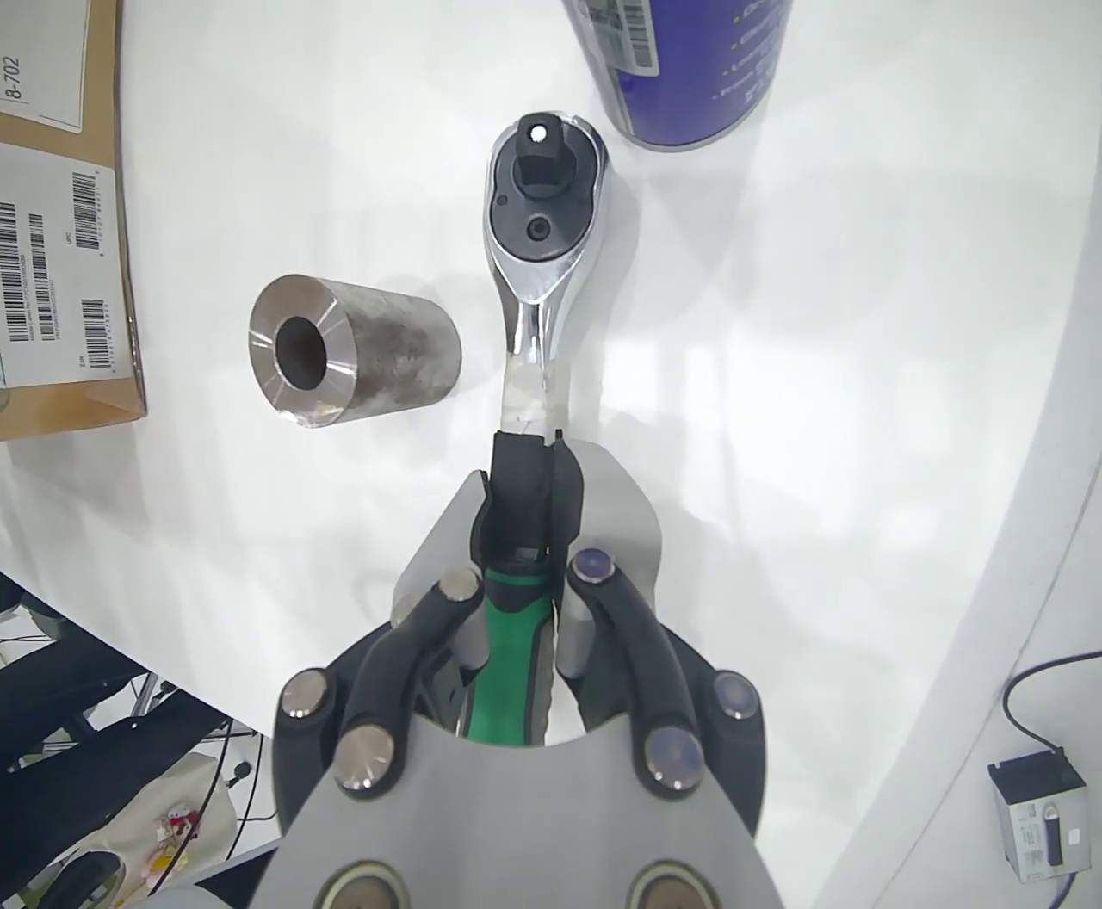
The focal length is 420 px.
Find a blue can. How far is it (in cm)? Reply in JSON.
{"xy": [689, 59], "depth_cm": 7.2}
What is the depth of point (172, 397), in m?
0.21
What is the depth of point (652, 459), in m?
0.13
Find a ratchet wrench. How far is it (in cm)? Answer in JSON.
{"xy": [539, 258], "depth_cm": 9.9}
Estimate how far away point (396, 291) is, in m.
0.15
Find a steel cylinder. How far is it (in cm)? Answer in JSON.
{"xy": [355, 350], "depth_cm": 10.3}
